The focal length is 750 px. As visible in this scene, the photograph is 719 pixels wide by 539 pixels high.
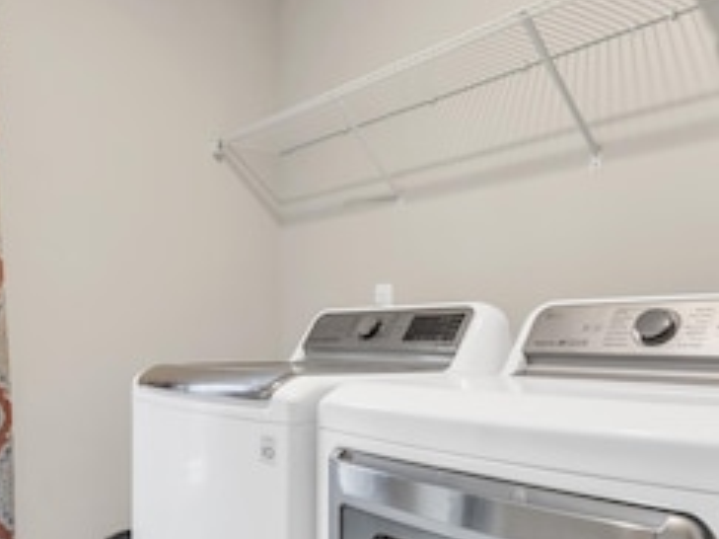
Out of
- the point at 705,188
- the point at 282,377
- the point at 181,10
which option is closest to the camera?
the point at 282,377

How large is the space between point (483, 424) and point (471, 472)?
8cm

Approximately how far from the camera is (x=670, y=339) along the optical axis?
154 cm

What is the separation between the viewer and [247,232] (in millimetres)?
2999

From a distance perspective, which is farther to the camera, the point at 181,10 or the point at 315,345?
the point at 181,10

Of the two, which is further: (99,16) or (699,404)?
(99,16)

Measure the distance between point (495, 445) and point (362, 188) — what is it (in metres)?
1.77

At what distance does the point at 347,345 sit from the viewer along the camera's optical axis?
7.09 feet

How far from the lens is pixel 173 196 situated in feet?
9.10

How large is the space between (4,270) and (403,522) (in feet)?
5.43

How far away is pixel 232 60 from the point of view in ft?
9.89

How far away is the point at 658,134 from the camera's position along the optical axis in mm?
2034

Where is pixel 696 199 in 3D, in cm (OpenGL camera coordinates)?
(74, 15, -196)

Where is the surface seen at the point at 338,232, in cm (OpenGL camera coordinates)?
(-11, 13, -285)

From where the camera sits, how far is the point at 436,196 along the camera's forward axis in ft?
8.28

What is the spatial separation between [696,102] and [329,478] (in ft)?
4.15

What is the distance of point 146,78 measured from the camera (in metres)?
2.73

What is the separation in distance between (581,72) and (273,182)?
130 centimetres

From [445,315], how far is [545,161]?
563 mm

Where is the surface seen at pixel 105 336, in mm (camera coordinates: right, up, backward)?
(-916, -239, -2539)

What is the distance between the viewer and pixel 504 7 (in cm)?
234

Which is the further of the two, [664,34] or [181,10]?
[181,10]

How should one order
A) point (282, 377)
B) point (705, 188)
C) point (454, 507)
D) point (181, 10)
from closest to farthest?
point (454, 507), point (282, 377), point (705, 188), point (181, 10)
